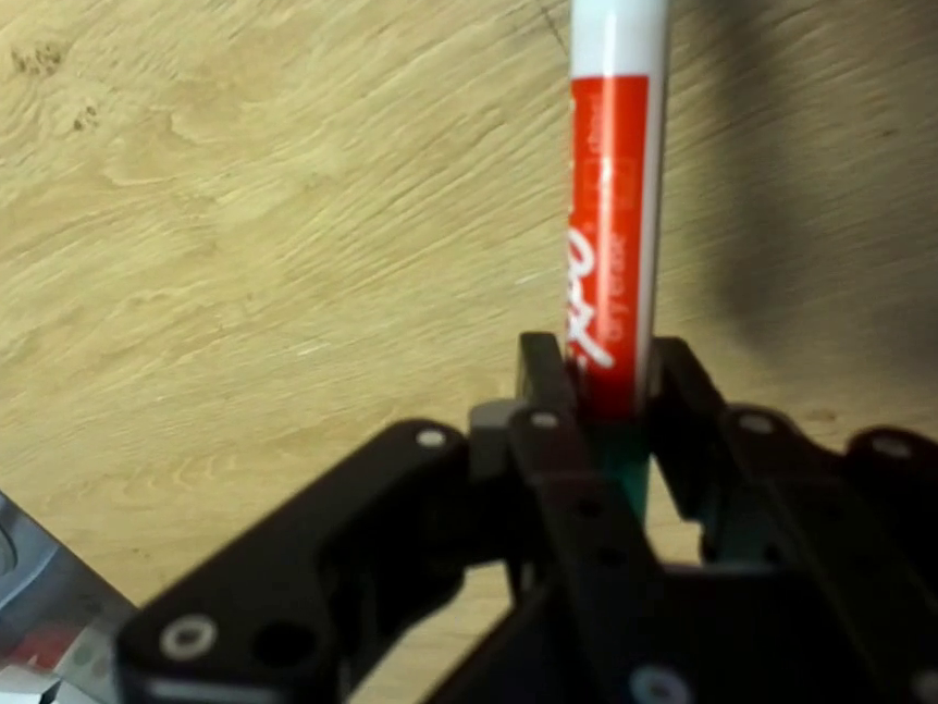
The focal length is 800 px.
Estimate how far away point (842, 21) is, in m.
0.21
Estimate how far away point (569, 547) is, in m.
0.09
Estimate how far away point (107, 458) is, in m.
0.48
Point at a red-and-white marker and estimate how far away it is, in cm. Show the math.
Position in the image: (612, 205)
Endpoints: (572, 195), (659, 197)
Apparent span = √((659 - 572)² + (197 - 195)²) = 87 px
Real span ≈ 1.5 cm
Depth = focal length × real span / apparent span = 800 × 1.5 / 87 = 13.8 cm
